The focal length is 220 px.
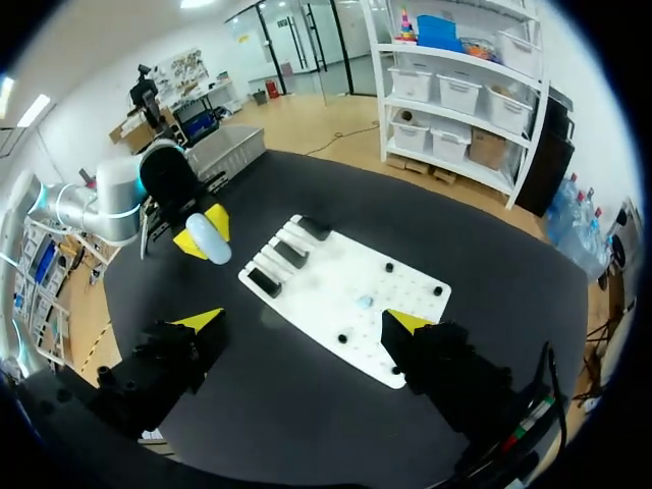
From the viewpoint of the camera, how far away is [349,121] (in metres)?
2.258

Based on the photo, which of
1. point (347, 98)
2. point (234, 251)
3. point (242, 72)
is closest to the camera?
point (234, 251)

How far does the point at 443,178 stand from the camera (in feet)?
4.548

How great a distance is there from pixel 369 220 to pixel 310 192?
0.145 meters

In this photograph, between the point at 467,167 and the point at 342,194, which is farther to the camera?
the point at 467,167

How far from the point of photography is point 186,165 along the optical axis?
23.2 centimetres

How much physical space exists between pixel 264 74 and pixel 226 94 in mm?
864

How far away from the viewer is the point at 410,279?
28.1cm

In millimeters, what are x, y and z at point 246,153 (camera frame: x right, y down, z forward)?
(-188, -238, 554)

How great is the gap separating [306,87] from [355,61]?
1.118m

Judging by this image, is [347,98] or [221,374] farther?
[347,98]

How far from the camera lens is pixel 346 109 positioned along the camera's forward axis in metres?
2.523

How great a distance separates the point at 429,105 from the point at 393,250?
1.291 metres

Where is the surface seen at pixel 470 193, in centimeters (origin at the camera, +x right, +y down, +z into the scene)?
(117.6, -33.6, 127.8)

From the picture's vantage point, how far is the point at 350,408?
0.653 ft

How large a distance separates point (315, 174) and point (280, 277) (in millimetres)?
260

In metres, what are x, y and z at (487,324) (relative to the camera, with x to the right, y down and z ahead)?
(0.246, 0.123, 0.211)

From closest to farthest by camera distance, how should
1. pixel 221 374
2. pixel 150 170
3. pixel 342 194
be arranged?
pixel 150 170 → pixel 221 374 → pixel 342 194

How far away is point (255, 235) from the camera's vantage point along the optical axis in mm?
399

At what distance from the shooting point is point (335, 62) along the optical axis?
260.3 centimetres

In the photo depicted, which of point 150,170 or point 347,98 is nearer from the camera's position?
point 150,170

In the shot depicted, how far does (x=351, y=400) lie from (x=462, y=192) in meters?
1.621

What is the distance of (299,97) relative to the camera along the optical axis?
327.8 cm
